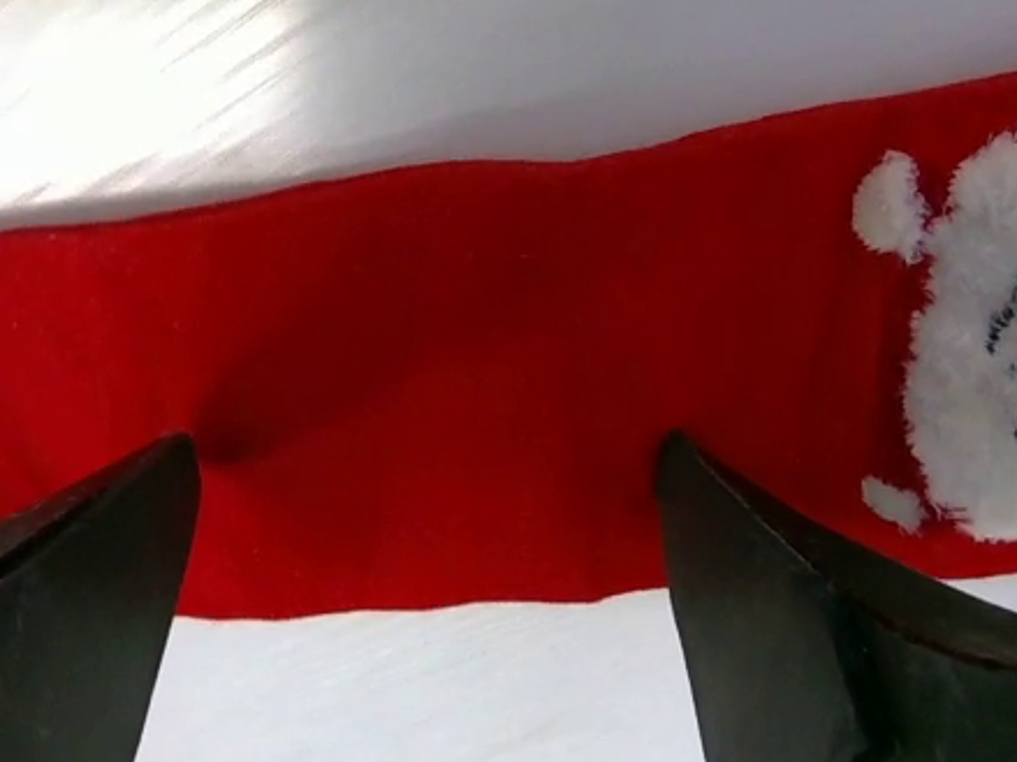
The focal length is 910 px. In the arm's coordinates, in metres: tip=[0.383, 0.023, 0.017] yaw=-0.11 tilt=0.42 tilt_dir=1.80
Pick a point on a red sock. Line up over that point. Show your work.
Red sock: at (429, 367)
Where the gripper would land: (424, 461)
Gap right in the image ≈ 0.001 m
Gap up in the image ≈ 0.017 m
Image right, in the arm's axes = (cos(yaw), sin(yaw)) = (cos(-0.11), sin(-0.11)) = (0.994, -0.110)
Image up, in the arm's axes = (-sin(yaw), cos(yaw)) = (0.110, 0.994)
Move = gap right × image right + gap up × image up = 0.001 × (0.994, -0.110) + 0.017 × (0.110, 0.994) = (0.003, 0.017) m
New position = tip + move = (0.383, 0.023) + (0.003, 0.017) = (0.386, 0.040) m
Distance to move = √(0.003² + 0.017²) = 0.017 m
Lined up to begin with (within 0.02 m)? 0.017 < 0.02, so yes
